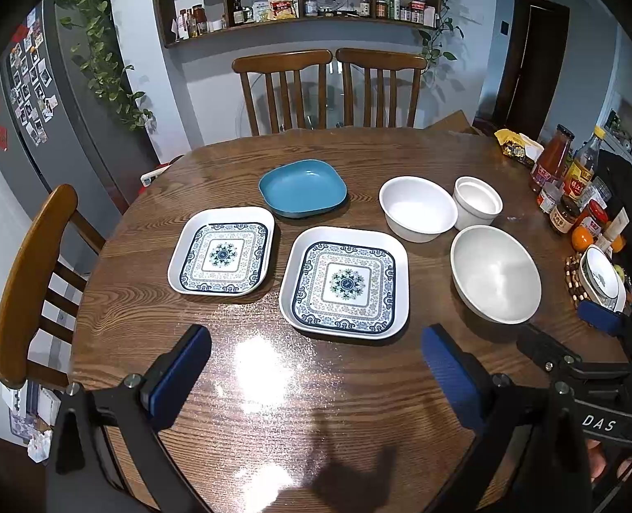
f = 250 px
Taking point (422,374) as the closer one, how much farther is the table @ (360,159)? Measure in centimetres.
23.3
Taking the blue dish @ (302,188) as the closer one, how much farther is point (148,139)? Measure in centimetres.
66.3
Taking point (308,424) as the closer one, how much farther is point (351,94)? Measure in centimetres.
75.7
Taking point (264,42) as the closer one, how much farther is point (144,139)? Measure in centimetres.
16.1
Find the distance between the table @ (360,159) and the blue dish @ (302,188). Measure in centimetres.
14.5
